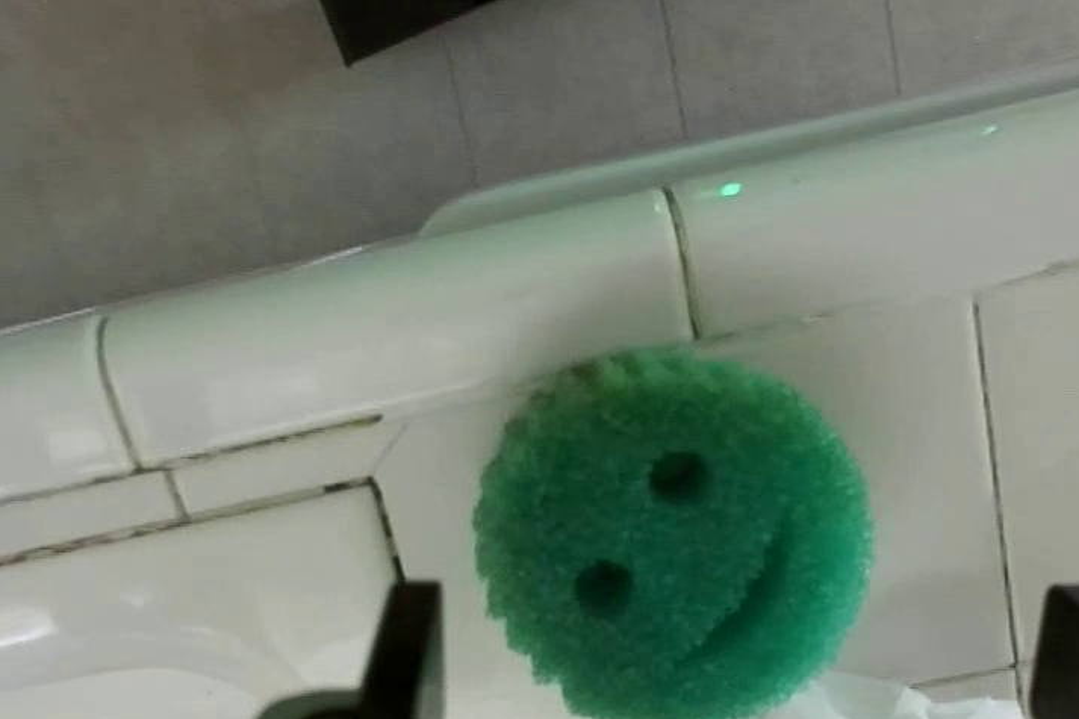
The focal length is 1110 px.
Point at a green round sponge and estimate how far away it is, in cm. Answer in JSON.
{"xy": [675, 539], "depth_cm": 27.0}
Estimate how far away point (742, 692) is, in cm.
28.0
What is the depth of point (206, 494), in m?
0.306
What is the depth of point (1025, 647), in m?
0.321
